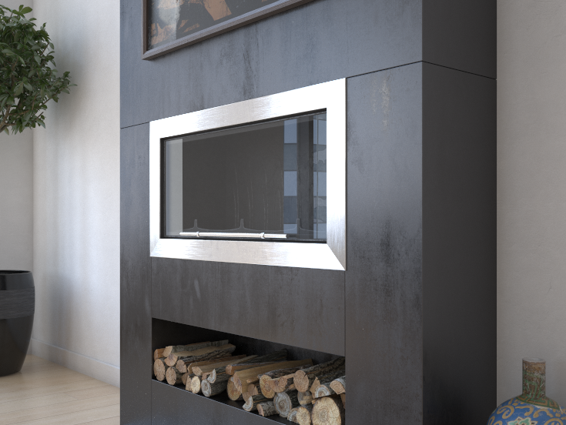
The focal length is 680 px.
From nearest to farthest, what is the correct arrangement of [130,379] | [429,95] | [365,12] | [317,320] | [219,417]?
[429,95], [365,12], [317,320], [219,417], [130,379]

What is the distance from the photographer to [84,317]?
12.2 feet

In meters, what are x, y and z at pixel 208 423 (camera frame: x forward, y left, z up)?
(2.27, 0.25, -0.71)

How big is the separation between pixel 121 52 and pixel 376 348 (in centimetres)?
168

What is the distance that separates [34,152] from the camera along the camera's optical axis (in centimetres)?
427

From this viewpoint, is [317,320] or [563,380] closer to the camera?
[563,380]

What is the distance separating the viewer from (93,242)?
364cm

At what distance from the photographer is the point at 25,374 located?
3.66 m

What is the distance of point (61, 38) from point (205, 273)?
2.32 m

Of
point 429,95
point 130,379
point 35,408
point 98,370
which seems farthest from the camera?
point 98,370

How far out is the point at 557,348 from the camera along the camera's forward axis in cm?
170

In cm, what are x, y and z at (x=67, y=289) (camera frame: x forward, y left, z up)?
(389, 124, -44)

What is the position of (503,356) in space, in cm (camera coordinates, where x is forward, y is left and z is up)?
(181, -58, -38)

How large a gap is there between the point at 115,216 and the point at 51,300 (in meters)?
0.95

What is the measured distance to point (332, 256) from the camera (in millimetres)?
1841

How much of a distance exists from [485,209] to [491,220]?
0.04 m

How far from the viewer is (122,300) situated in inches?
108

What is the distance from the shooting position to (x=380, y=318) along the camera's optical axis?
172cm

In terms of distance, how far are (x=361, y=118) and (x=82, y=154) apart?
238cm

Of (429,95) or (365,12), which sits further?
(365,12)

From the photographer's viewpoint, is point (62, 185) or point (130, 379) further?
point (62, 185)

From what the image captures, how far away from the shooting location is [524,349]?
1.77 m

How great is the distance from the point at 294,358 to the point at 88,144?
74.4 inches
